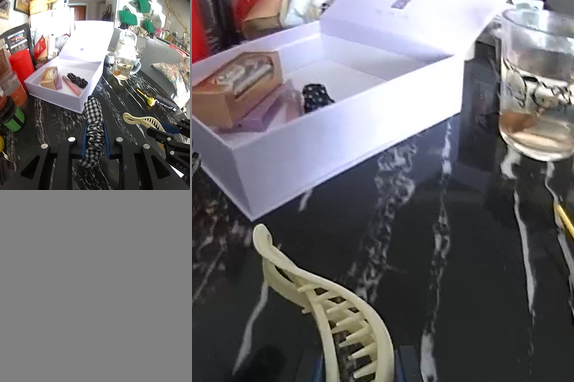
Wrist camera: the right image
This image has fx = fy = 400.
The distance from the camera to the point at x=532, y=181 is 29cm.
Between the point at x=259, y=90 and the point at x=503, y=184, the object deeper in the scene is the point at x=259, y=90.
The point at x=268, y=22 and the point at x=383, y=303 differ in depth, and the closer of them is the point at x=383, y=303.
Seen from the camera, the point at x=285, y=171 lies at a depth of 27cm.
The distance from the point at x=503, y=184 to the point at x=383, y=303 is 14cm.
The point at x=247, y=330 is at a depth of 20cm.
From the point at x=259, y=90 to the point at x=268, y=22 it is 18cm.
